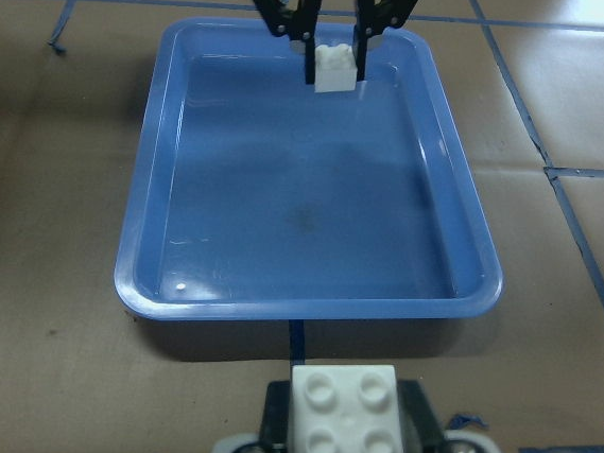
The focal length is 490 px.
Which is farther away in this picture, point (525, 192) or point (591, 350)? Answer: point (525, 192)
Point (475, 21) — depth? Answer: about 59cm
What distance is point (598, 355) from the camera at? Answer: about 34cm
Quick one: depth of point (574, 10)? Answer: about 63cm
So how far away from us is point (137, 189) in this picture? Answer: about 36cm
